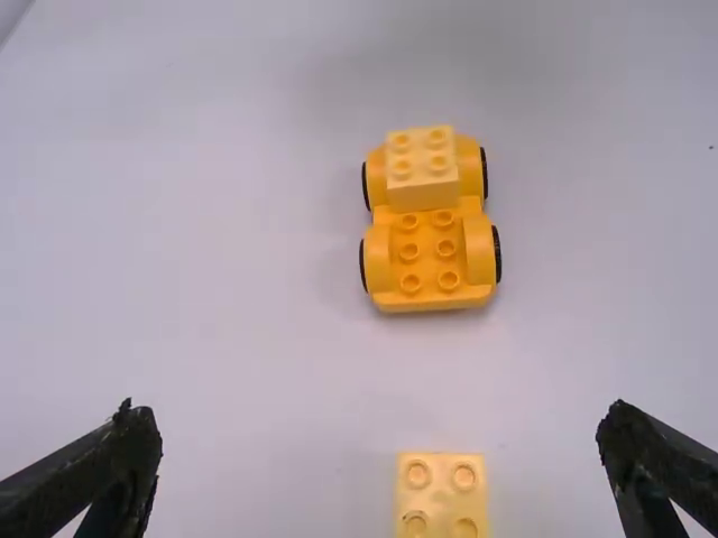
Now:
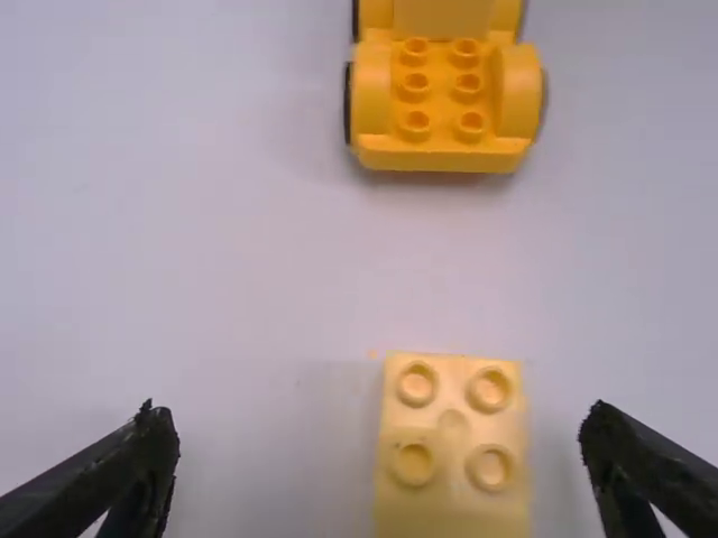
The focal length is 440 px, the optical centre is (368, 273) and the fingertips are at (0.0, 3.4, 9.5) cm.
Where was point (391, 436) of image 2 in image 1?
[400, 512]
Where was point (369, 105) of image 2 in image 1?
[377, 273]
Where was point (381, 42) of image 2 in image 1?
[385, 218]
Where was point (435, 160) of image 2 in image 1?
[427, 306]
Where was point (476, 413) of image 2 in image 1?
[455, 493]
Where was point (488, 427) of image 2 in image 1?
[463, 503]
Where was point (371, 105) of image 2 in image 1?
[378, 273]
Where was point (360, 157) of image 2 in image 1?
[375, 303]
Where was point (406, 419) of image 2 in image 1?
[410, 499]
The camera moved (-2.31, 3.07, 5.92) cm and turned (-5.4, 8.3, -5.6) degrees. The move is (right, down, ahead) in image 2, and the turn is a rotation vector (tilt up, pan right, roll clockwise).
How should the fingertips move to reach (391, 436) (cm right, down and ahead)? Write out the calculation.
Same point in image 1: (400, 512)
Lens distortion: small
With the camera's turn undone = (400, 512) rotated by (5.4, -8.3, 5.6) degrees = (316, 460)
Shift in x = 316 - 391 = -75 px
Pixels from centre = 316 - 368 = -52 px
Depth = (focal length * move right - pixels from centre * move ahead) / shift = (440 * (-2.31) - (-52) * 5.92) / (-75) = (-1016.4 - (-307.84)) / (-75) = -708.56 / (-75) = 9.4 cm
Right of the camera = (x - centre x) * depth / focal length = (391 - 368) * 9.4 / 440 = 0.5 cm
Down from the camera = (y - centre y) * depth / focal length = (436 - 273) * 9.4 / 440 = 3.5 cm
From the fingertips = (right, down, depth) - fingertips = (0.5, 3.5, 9.4) - (0.0, 3.4, 9.5) = (0.5, 0.1, -0.1) cm
If I closed now, would that point be between the fingertips? yes
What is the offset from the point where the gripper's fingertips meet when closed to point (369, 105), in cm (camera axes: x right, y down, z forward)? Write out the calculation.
Same point in image 1: (377, 273)
Lens distortion: small
With the camera's turn undone = (377, 273) rotated by (5.4, -8.3, 5.6) degrees = (315, 229)
Shift in y = 229 - 105 = 124 px
Pixels from centre = 229 - 273 = -44 px
Depth = (focal length * move down - pixels from centre * move ahead) / shift = (440 * 3.07 - (-44) * 5.92) / 124 = (1350.8 - (-260.48)) / 124 = 1611.28 / 124 = 13.0 cm
Right of the camera = (x - centre x) * depth / focal length = (369 - 368) * 13.0 / 440 = 0.0 cm
Down from the camera = (y - centre y) * depth / focal length = (105 - 273) * 13.0 / 440 = -5.0 cm
From the fingertips = (right, down, depth) - fingertips = (0.0, -5.0, 13.0) - (0.0, 3.4, 9.5) = (0.0, -8.4, 3.5) cm
If I closed now, would that point be between the fingertips? no
